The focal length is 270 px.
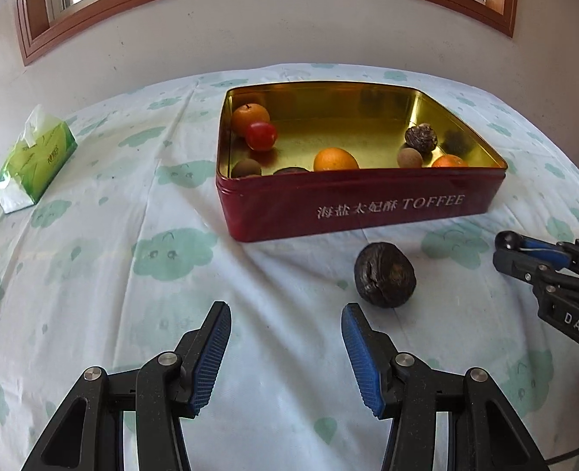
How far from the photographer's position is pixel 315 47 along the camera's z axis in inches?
21.24

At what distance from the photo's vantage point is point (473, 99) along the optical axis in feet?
1.440

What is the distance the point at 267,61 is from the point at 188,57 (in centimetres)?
20.3

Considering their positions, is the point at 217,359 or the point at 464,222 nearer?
the point at 217,359

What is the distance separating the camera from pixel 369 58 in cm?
56.6

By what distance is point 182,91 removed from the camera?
0.402 meters

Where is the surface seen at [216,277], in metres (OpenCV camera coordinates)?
(-0.045, 0.026, 0.158)

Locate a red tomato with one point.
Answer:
[261,135]

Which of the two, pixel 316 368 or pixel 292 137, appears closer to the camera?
pixel 316 368

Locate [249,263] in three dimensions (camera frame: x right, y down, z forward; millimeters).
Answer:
(-25, 17, 165)

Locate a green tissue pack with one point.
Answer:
(35,160)

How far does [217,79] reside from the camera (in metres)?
0.428

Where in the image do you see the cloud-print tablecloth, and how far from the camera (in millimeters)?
(111,274), 158 millimeters

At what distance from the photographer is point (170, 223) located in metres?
0.188

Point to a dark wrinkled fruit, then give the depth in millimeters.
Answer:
[420, 137], 241 millimeters

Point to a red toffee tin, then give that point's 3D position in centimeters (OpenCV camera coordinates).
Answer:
(369, 205), at (5.2, -2.0, 16.7)

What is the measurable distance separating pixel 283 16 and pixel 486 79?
2.240ft

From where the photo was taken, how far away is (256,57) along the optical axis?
0.547 m

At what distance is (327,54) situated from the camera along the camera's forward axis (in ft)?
1.820

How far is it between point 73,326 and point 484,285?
28.9 centimetres

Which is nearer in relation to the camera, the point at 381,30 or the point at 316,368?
the point at 316,368

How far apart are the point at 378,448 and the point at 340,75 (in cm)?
53.7
